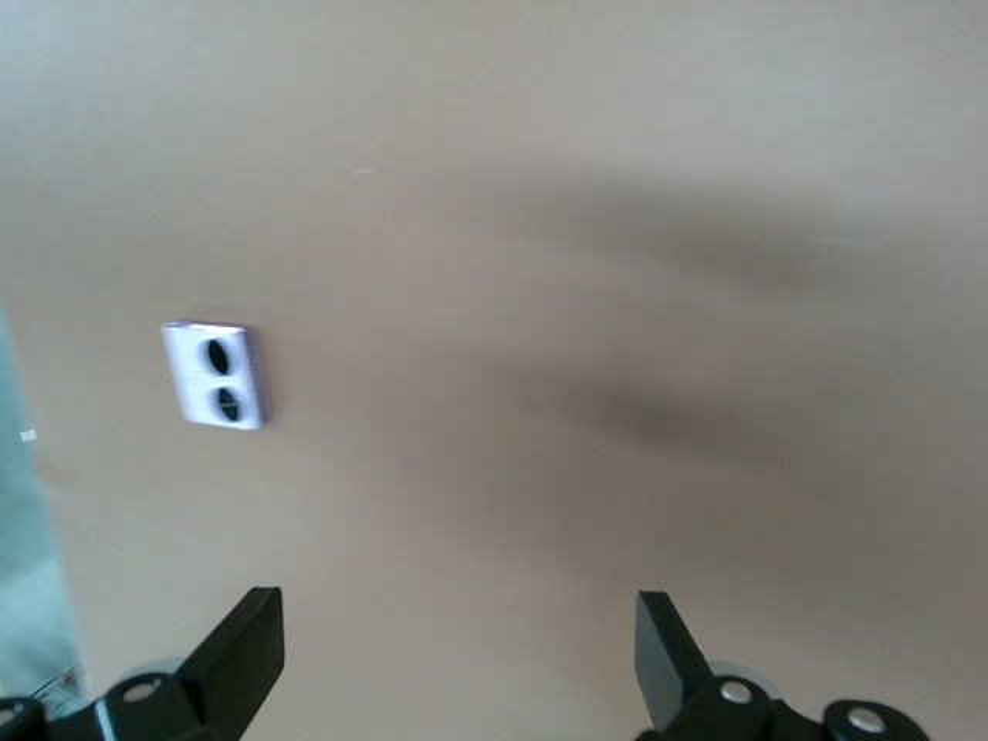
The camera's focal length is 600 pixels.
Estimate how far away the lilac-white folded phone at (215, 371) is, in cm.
49.4
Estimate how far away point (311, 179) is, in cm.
39.8
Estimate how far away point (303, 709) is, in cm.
62.3
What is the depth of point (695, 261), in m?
0.327
